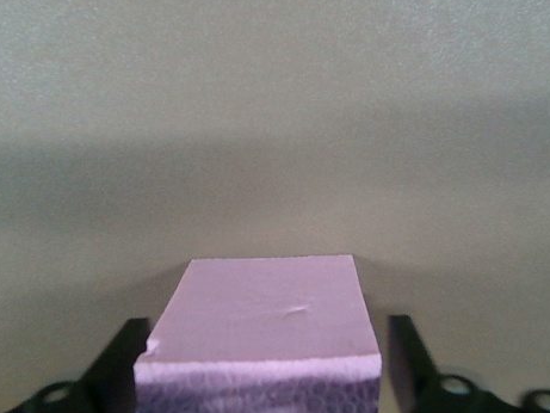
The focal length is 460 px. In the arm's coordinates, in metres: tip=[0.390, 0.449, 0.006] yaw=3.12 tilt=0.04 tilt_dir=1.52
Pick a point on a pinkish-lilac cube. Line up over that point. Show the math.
Pinkish-lilac cube: pixel (255, 320)
Where the gripper would land: (270, 327)
Error right in the picture: about -0.001 m
Error up in the picture: about 0.022 m
Picture right, in the arm's axes = (cos(yaw), sin(yaw)) = (cos(3.12), sin(3.12)) = (-1.000, 0.022)
Picture up, in the arm's axes = (-sin(yaw), cos(yaw)) = (-0.022, -1.000)
Move = error right * picture right + error up * picture up = -0.001 * (-1.000, 0.022) + 0.022 * (-0.022, -1.000) = (0.001, -0.022) m
Goal = tip + move = (0.390, 0.449) + (0.001, -0.022) = (0.391, 0.427) m
Distance to move = sqrt(0.001^2 + (-0.022)^2) = 0.022 m
Lined up to begin with (within 0.02 m)? 0.022 >= 0.02, so no
